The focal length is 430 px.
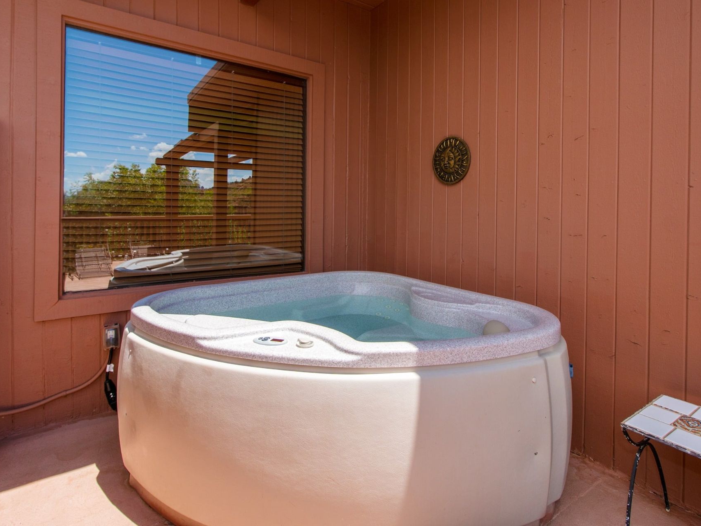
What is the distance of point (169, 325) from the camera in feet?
4.71

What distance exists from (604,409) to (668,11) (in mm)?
1592

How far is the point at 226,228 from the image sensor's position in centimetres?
271

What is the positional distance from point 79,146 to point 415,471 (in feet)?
7.13

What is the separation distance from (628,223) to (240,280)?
81.6 inches

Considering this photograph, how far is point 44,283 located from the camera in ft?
6.82

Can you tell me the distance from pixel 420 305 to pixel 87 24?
2168mm

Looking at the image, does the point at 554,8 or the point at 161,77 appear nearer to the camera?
the point at 554,8

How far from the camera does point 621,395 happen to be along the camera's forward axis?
1780 millimetres

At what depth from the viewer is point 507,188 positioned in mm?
2227

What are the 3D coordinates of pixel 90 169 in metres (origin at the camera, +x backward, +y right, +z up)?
(-2.23, -1.33, 0.48)

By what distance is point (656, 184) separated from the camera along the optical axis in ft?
5.39

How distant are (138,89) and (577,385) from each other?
2.67m

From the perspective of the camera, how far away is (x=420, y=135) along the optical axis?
2.79m

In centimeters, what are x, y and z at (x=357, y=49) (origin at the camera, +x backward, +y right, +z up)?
(-319, 5, 158)

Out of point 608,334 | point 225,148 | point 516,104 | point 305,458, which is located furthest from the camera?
point 225,148

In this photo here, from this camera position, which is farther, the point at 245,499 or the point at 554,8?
the point at 554,8

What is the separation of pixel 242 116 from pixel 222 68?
294 millimetres

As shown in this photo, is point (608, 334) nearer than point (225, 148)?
Yes

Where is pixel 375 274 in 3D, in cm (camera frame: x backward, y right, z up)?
(-268, 16, -7)

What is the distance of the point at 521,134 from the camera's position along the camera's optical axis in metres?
2.15

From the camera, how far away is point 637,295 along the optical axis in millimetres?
1718

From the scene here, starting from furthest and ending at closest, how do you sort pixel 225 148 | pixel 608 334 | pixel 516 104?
pixel 225 148 > pixel 516 104 > pixel 608 334
